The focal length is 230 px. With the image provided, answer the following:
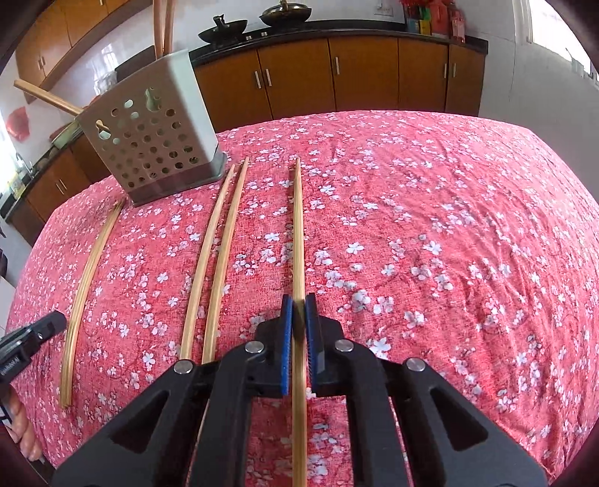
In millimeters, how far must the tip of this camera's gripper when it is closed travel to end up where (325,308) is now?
14

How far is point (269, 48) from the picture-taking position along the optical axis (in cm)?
88.7

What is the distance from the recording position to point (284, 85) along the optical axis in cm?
107.8

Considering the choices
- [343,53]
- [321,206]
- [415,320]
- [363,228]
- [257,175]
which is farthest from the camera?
[343,53]

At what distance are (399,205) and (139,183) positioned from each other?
27.3cm

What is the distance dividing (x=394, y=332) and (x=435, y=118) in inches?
13.46

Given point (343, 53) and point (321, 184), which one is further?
point (343, 53)

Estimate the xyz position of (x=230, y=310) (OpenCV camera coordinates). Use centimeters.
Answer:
(-4.3, 4.2, 13.7)

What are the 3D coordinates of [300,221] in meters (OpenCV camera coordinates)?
(0.001, -0.016, 0.172)

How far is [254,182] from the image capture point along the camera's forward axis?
0.716 ft

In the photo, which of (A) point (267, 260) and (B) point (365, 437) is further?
(A) point (267, 260)

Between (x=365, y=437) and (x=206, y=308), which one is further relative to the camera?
(x=206, y=308)

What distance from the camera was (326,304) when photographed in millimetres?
132

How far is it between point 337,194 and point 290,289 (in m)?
0.092

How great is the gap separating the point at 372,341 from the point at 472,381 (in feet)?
0.222

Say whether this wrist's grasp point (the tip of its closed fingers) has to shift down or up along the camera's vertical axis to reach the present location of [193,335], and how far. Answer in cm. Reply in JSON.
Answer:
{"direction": "down", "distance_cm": 2.2}

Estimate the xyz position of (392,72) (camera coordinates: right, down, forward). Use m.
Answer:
(0.561, -1.026, 1.017)

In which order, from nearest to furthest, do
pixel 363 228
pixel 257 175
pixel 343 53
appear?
pixel 363 228
pixel 257 175
pixel 343 53

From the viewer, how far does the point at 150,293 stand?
0.502ft

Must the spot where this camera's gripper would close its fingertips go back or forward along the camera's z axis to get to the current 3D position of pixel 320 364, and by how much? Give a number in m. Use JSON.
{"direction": "back", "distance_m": 0.057}

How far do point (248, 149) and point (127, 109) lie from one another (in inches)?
6.16

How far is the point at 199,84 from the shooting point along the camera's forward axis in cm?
98.2

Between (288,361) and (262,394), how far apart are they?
16 millimetres

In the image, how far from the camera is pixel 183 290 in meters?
0.151

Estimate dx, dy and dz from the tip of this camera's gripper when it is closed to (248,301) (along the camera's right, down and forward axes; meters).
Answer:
(-0.033, 0.000, 0.010)

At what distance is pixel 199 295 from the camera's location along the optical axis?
0.146 metres

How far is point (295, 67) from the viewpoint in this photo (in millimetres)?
992
